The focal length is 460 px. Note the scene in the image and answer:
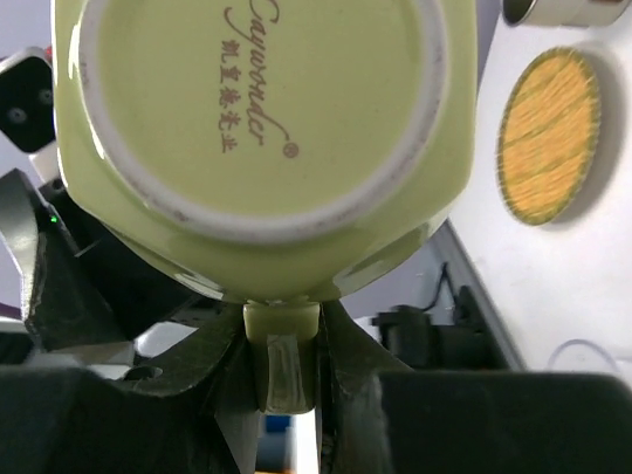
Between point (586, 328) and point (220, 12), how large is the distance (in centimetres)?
44.9

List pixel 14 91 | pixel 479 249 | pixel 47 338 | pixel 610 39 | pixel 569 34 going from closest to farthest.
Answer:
1. pixel 47 338
2. pixel 14 91
3. pixel 610 39
4. pixel 569 34
5. pixel 479 249

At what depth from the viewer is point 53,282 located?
16.5 cm

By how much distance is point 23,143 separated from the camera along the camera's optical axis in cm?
23.9

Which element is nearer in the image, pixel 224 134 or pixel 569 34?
pixel 224 134

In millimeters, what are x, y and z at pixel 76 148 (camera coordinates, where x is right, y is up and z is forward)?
(-43, 16, 82)

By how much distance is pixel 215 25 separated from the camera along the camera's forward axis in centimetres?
7.7

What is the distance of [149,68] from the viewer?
0.253 ft

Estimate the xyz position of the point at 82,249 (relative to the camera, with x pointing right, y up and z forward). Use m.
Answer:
(-0.116, -0.006, 0.225)

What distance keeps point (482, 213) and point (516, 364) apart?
217 millimetres

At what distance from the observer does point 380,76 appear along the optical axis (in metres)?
0.08

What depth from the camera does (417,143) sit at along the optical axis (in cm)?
7.8

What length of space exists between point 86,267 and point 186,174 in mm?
167

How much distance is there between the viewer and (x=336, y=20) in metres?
0.08

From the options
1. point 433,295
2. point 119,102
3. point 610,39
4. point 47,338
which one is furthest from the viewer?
point 433,295

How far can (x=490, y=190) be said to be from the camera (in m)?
0.63

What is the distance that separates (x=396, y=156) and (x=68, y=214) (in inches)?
8.35

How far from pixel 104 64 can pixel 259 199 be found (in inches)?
1.38

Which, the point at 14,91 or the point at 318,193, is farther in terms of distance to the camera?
the point at 14,91

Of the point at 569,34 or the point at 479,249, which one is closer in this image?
the point at 569,34

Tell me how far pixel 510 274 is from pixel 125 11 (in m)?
0.56

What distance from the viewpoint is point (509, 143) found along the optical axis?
54.8cm

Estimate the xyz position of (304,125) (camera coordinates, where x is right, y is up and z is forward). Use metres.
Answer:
(-0.002, 0.019, 0.077)
